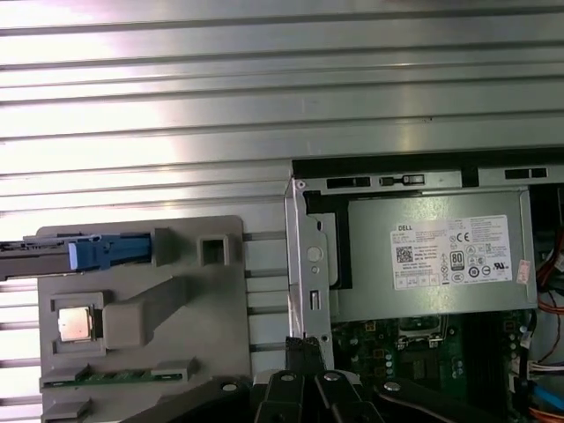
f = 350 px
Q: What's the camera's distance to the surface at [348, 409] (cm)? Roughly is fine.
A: Somewhere near 9 cm.
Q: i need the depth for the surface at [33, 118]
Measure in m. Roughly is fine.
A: Its depth is about 0.37 m.
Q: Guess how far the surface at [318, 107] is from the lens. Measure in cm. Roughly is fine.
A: Looks like 38 cm.
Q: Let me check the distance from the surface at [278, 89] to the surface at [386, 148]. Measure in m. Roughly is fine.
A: About 0.14 m apart.
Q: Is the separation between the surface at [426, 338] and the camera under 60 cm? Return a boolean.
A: True
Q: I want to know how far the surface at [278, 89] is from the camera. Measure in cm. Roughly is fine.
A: About 38 cm.
